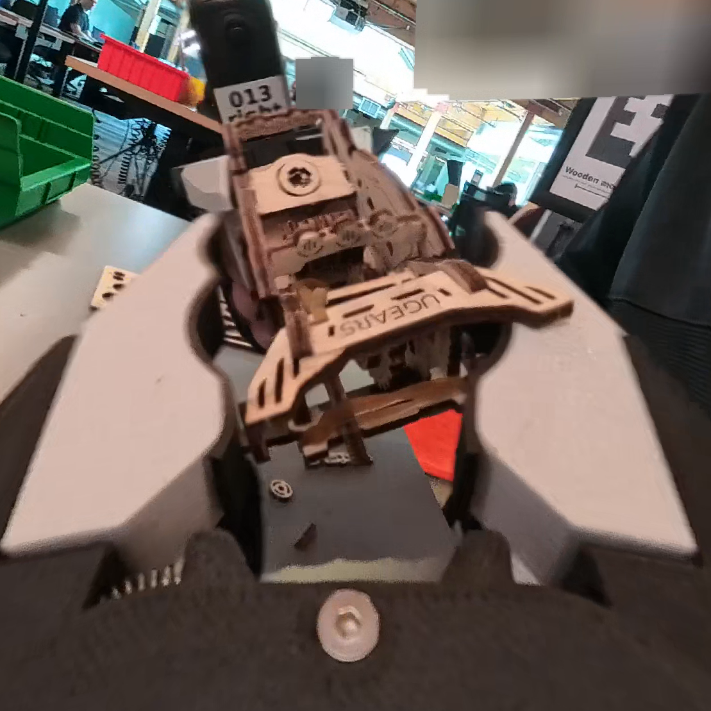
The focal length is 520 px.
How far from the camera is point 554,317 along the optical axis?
0.306 ft

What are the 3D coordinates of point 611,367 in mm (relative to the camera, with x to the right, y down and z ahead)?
(41, 1, 85)

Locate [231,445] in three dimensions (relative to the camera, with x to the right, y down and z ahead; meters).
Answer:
(-0.018, 0.011, 0.076)

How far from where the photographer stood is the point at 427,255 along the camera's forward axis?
0.376 ft

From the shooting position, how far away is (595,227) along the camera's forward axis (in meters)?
0.404

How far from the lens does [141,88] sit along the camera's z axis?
153.6cm

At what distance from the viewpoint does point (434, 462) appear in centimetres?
185.3

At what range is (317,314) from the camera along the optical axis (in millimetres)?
96

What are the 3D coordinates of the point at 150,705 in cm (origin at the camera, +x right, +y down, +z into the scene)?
(-1.8, 2.9, 5.0)

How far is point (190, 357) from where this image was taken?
86 mm

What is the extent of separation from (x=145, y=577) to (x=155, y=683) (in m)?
0.022

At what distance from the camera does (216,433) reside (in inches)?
2.97

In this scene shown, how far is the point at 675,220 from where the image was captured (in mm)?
290
